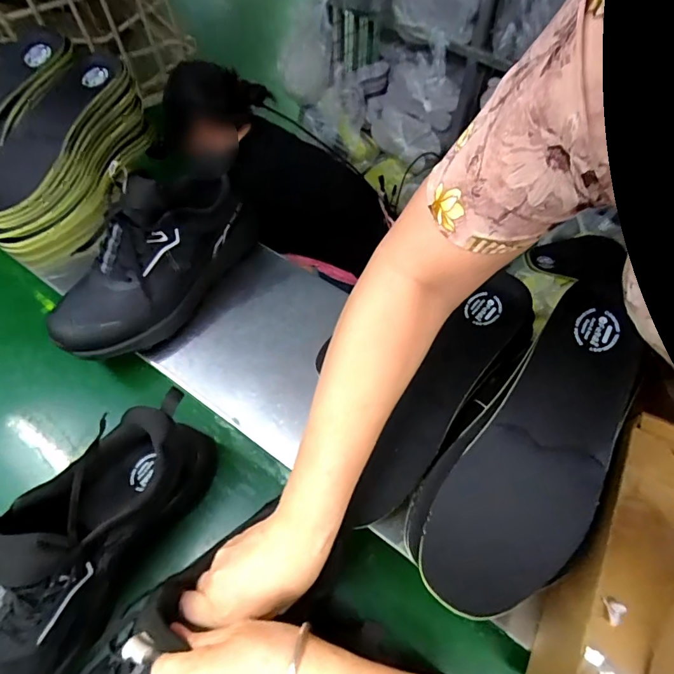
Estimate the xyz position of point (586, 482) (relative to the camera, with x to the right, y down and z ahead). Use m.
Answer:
(0.191, 0.111, 0.346)

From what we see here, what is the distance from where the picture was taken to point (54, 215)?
0.666 m

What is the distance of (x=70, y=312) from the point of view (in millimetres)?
525

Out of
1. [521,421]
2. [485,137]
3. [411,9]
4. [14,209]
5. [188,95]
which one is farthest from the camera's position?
[411,9]

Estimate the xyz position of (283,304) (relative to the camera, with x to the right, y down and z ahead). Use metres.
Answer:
(-0.073, -0.045, 0.615)

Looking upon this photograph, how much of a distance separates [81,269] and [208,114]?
1.600ft

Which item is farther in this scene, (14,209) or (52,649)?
(14,209)

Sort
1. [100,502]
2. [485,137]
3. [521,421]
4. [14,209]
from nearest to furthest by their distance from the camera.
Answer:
[485,137]
[521,421]
[100,502]
[14,209]

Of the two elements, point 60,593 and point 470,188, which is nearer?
point 470,188

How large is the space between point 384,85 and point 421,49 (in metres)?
0.468

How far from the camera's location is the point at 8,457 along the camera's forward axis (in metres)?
0.546

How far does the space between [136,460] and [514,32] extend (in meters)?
1.197

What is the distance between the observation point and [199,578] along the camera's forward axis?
1.214 ft

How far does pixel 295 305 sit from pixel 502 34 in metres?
0.909

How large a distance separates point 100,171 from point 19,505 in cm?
51.5

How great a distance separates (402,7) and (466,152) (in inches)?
44.67

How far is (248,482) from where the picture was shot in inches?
20.78

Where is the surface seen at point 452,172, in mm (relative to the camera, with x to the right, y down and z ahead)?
(69, -98, 270)

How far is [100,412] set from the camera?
583 mm

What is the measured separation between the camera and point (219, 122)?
0.981 metres

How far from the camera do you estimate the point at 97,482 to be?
45.3 cm

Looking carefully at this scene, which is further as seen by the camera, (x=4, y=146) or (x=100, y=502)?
(x=4, y=146)

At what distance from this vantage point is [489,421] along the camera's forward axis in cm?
36.9
